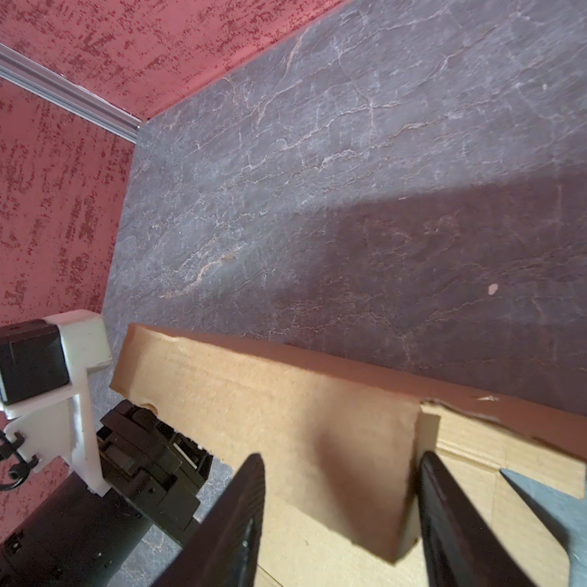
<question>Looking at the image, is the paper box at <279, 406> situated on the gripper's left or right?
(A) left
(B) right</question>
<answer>A</answer>
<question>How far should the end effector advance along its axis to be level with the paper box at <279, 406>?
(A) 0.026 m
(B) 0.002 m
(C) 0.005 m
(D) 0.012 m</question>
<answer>A</answer>
